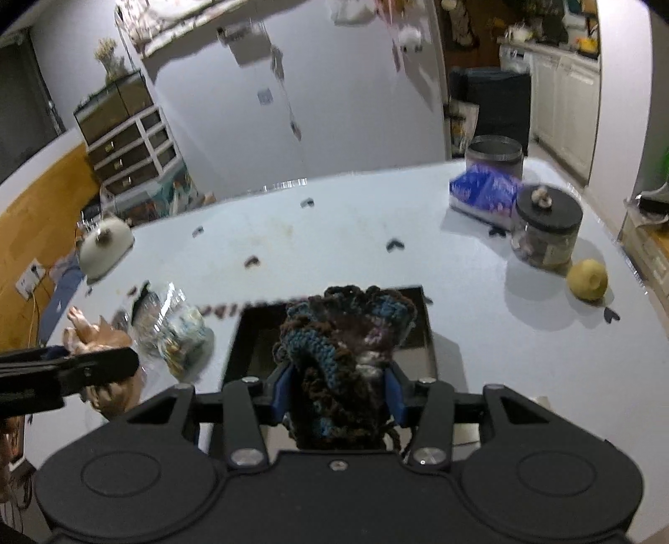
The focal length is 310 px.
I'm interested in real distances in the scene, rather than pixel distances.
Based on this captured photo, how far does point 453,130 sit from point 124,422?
1357 millimetres

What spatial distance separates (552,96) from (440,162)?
144.3 cm

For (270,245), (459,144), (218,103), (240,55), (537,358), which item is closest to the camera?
(537,358)

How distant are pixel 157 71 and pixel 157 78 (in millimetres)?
34

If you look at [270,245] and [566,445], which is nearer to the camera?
[566,445]

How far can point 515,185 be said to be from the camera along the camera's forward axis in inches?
15.41

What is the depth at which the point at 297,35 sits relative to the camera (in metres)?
0.825

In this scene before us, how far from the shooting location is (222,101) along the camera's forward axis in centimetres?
102.5

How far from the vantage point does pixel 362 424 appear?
11.8 centimetres

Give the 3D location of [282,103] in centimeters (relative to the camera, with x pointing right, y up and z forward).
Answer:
(-22.5, 72.1, 103.9)

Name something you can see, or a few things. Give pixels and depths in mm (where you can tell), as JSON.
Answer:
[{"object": "blue tissue pack", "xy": [485, 191], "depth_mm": 411}, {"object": "yellow ball", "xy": [588, 279], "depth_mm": 287}, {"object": "black-lidded glass jar", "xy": [548, 234]}, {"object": "grey tin", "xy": [496, 155], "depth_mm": 479}, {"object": "black open box", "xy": [414, 331]}, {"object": "white cat-shaped pot", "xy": [105, 245], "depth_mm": 605}]

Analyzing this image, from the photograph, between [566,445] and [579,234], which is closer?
[566,445]

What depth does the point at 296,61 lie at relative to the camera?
0.905 meters

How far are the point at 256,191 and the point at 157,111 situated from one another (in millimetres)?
606

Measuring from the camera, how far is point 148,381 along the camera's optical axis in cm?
37.6

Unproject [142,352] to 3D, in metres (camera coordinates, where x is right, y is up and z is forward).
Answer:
(-0.315, -0.100, 0.418)

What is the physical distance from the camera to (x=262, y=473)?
0.055 metres

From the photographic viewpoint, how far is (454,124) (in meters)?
1.084
